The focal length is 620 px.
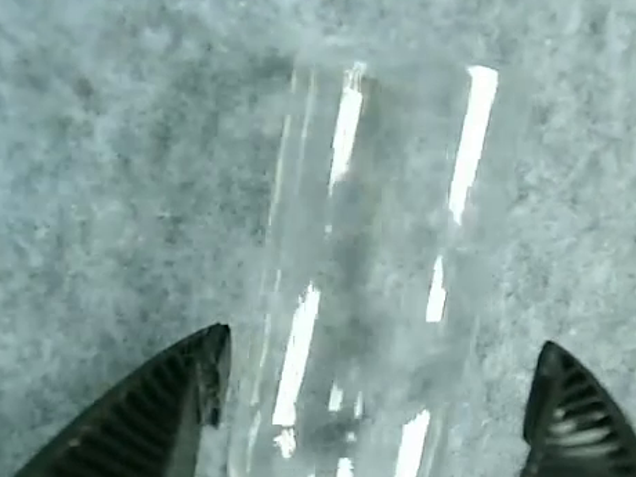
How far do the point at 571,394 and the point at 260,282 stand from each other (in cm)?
6.2

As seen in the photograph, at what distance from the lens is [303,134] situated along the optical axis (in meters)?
0.13

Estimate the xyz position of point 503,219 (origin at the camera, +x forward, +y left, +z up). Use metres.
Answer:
(0.154, -0.045, 0.005)

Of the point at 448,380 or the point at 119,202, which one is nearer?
the point at 119,202

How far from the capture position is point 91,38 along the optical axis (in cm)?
10.6

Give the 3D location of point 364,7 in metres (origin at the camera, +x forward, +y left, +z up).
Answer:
(0.126, -0.009, 0.047)

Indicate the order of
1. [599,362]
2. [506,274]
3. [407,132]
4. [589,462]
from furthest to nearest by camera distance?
1. [599,362]
2. [506,274]
3. [407,132]
4. [589,462]

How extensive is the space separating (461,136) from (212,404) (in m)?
0.08

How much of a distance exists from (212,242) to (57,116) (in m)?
0.04

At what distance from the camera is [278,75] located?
0.12 meters

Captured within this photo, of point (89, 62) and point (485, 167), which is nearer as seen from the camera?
point (89, 62)

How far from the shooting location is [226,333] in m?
0.12

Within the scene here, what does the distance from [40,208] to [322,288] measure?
0.198ft

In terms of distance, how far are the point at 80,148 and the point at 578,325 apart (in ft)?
0.45

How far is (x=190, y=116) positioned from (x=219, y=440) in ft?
0.23

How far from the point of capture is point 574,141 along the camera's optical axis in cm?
15.7

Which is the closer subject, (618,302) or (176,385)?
(176,385)

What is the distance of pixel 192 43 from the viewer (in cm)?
11.3

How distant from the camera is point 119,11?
10.7 cm

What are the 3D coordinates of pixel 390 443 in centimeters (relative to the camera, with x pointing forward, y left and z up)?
(15.7, -1.8, -5.1)

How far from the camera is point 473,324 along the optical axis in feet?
0.52

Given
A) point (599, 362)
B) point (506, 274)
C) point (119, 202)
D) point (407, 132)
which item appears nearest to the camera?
point (119, 202)

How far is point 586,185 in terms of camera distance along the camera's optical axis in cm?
16.3
